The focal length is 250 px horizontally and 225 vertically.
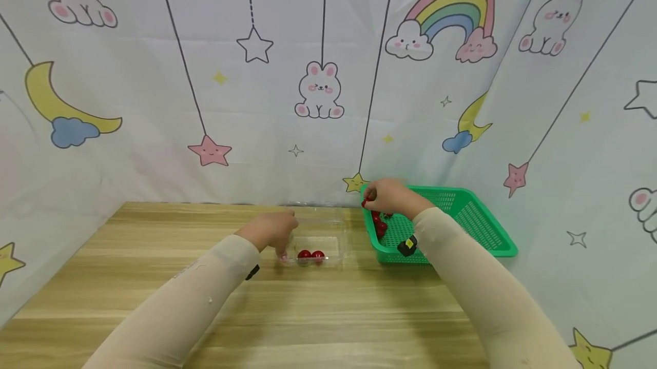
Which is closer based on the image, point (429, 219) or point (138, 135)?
point (429, 219)

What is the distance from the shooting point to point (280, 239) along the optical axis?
0.499 m

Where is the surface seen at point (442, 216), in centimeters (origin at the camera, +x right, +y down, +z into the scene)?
(19.7, 6.5, 45.0)

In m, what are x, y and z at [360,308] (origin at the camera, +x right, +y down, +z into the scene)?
(0.059, 0.289, 0.527)

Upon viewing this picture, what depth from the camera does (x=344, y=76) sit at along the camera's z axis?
556 mm

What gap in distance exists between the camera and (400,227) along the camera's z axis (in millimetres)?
742

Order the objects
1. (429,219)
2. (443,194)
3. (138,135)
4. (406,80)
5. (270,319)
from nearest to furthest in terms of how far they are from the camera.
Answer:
(429,219) < (270,319) < (406,80) < (138,135) < (443,194)

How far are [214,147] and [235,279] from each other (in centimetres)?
38.9

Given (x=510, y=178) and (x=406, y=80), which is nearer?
(x=406, y=80)

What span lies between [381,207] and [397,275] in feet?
0.685

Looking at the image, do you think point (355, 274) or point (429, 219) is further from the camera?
point (355, 274)

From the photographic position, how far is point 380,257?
24.70 inches

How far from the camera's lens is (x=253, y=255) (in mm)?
431

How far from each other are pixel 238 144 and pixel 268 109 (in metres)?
0.131

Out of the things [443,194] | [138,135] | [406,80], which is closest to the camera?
[406,80]

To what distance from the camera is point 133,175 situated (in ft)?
2.241

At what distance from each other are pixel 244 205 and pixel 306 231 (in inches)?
8.81

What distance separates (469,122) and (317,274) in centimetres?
56.8

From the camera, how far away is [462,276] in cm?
39.3

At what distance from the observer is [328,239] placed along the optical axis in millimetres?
680

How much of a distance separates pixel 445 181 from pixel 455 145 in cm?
13.9

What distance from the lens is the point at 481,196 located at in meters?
0.718

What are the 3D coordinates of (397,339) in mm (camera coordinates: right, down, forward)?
(120, 324, 470)
